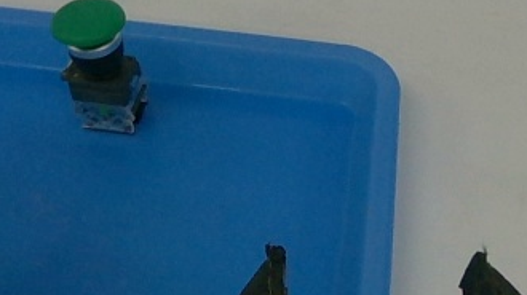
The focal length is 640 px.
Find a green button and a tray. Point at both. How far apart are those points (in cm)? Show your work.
Green button: at (90, 21), depth ≈ 33.5 cm
Tray: at (69, 260), depth ≈ 32.7 cm
Gap in the image plane ≈ 12.4 cm
Depth gap = 33.5 − 32.7 = 0.8 cm
Straight-line distance = √(gap in the image plane² + depth gap²) = √(12.4² + 0.8²) = 12.4 cm
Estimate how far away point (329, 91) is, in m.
0.403
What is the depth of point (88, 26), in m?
0.333
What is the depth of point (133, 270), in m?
0.325
